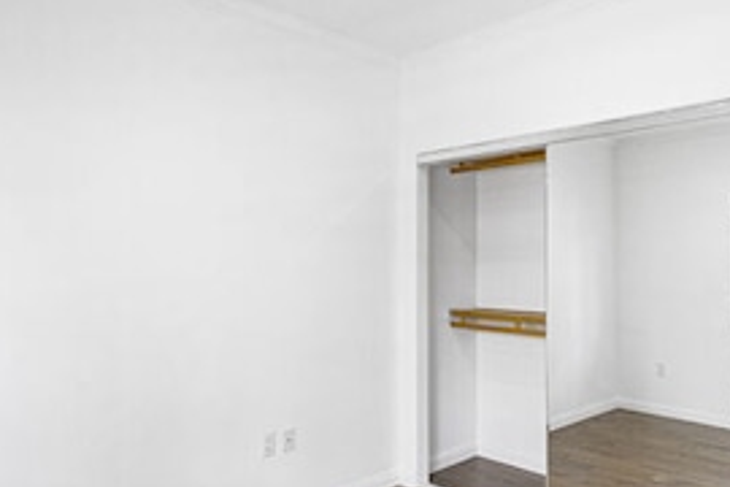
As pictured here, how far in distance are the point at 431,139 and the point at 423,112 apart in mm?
195

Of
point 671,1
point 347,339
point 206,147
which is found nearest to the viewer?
point 671,1

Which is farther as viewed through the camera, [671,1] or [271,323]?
[271,323]

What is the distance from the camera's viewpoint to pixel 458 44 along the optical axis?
3.62 metres

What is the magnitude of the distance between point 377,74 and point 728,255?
2290 millimetres

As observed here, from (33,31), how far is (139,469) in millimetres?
1889

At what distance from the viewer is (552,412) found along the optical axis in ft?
10.4

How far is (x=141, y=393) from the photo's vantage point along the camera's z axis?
2.80 metres

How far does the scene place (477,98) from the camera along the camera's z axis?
3479mm

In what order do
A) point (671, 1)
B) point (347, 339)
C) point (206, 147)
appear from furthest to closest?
point (347, 339), point (206, 147), point (671, 1)

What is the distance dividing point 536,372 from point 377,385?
1.01 m

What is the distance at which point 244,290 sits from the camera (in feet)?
10.4

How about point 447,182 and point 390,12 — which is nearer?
point 390,12

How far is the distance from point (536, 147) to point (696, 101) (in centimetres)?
88

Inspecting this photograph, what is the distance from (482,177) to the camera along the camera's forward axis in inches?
158

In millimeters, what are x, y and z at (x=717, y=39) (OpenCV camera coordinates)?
(1492, -849, 2445)

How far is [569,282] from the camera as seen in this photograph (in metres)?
3.26

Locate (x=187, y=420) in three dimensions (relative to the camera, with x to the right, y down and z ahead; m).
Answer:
(-0.81, 0.85, 2.93)

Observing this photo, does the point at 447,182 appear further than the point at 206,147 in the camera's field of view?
Yes

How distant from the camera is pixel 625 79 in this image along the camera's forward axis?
9.06 ft

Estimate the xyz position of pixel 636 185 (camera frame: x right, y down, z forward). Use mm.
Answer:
(1495, -309, 3179)

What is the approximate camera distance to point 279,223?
10.9 feet

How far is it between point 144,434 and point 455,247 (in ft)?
7.15
